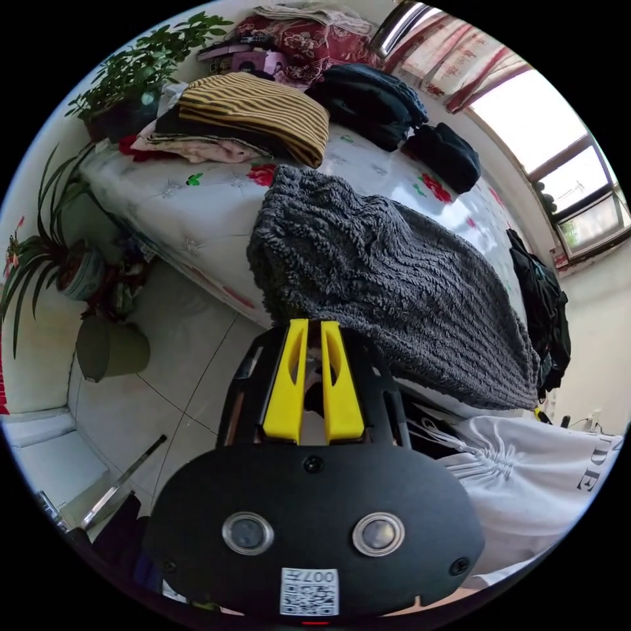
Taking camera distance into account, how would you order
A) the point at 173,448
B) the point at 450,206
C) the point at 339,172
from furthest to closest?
the point at 173,448
the point at 450,206
the point at 339,172

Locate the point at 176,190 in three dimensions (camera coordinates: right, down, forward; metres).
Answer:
(-0.284, -0.258, 0.248)

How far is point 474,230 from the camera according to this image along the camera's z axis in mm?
551

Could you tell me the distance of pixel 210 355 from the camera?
1.078 meters

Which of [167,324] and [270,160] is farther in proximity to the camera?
[167,324]

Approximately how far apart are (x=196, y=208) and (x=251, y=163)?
174 millimetres

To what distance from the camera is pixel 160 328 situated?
3.295ft

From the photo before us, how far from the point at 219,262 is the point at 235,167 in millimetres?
231

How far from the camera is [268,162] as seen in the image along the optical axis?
323 mm

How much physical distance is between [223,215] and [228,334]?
100.7 centimetres

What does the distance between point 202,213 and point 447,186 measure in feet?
3.073

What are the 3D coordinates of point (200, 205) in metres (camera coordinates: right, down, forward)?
(-0.216, -0.209, 0.258)

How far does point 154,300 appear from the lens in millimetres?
1020

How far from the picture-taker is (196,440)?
3.048 ft

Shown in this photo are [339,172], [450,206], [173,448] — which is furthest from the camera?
[173,448]

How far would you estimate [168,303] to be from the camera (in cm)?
105.0

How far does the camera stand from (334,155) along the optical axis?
1.292 feet

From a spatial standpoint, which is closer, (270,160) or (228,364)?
(270,160)

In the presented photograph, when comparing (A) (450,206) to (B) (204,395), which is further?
(B) (204,395)

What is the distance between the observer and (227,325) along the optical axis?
114.5 cm

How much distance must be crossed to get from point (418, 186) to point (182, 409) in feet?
5.579

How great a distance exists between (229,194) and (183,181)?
12.4 centimetres

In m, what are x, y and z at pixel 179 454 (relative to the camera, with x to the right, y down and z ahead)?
(-0.977, 0.937, 0.862)
